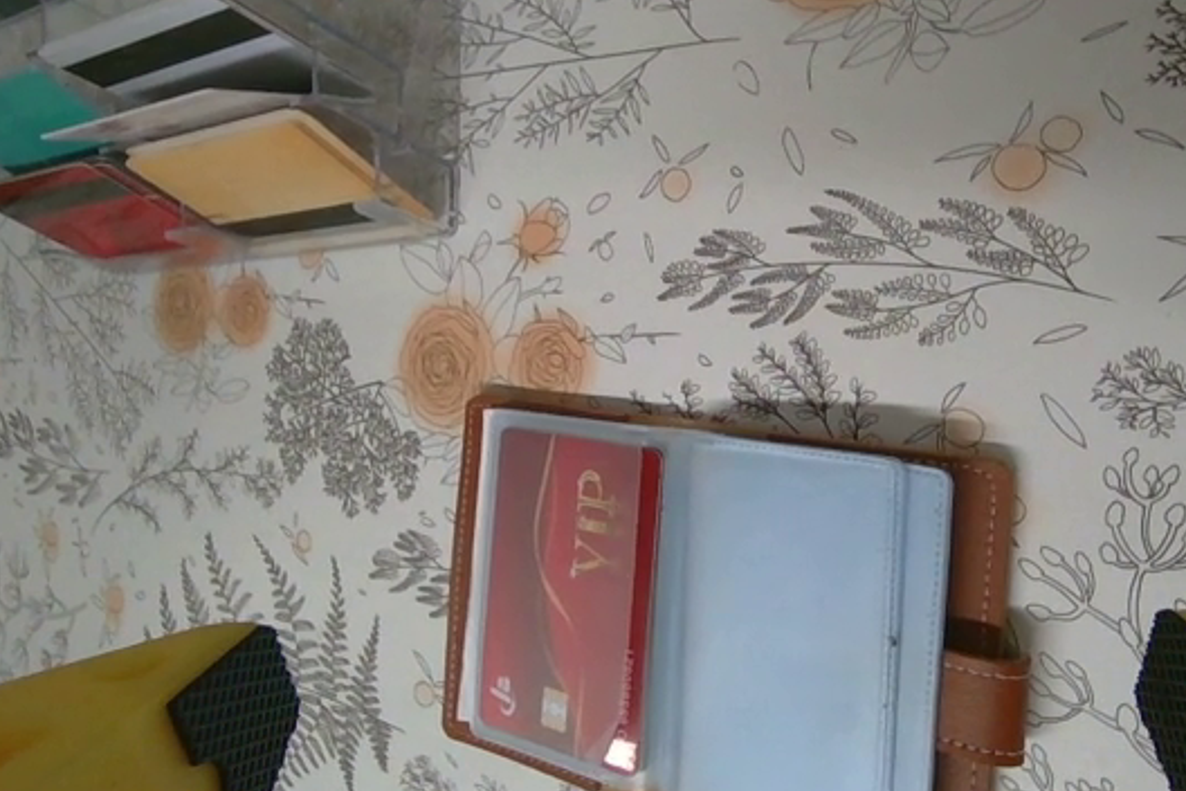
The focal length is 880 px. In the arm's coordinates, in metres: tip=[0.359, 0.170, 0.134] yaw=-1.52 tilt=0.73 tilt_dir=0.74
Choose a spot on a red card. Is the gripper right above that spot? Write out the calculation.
Red card: pixel (569, 596)
Where the gripper would land: (961, 534)
Offset right in the picture ~ -0.106 m
Offset up in the picture ~ -0.022 m
Picture right, in the arm's axes = (cos(yaw), sin(yaw)) = (cos(-1.52), sin(-1.52)) = (0.051, -0.999)
Picture up, in the arm's axes = (-sin(yaw), cos(yaw)) = (0.999, 0.051)
Move = offset right * picture right + offset up * picture up = -0.106 * (0.051, -0.999) + (-0.022) * (0.999, 0.051) = (-0.027, 0.105) m
Target = tip + move = (0.359, 0.170) + (-0.027, 0.105) = (0.332, 0.275) m
Distance to move = sqrt((-0.027)**2 + 0.105**2) = 0.108 m
Lined up (within 0.02 m)? 0.108 >= 0.02, so no
